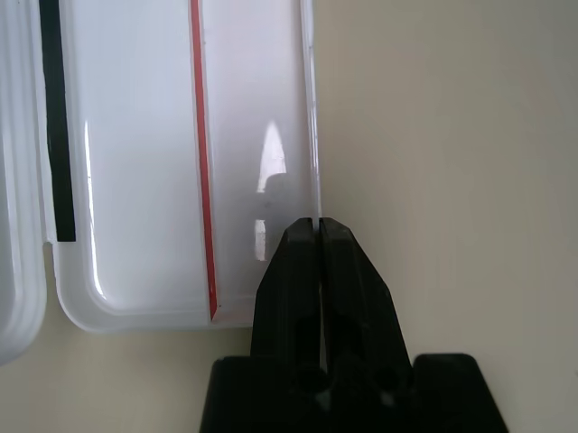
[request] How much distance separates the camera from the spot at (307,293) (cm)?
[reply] 8.1 cm, roughly.
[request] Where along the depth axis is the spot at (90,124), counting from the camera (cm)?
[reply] The depth is 12.3 cm.
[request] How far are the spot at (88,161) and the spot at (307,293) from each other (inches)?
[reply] 3.6 in
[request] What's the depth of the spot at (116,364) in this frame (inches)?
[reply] Maybe 4.8 in.
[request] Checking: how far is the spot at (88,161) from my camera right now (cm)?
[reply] That's 12.3 cm.
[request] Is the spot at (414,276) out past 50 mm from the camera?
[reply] yes
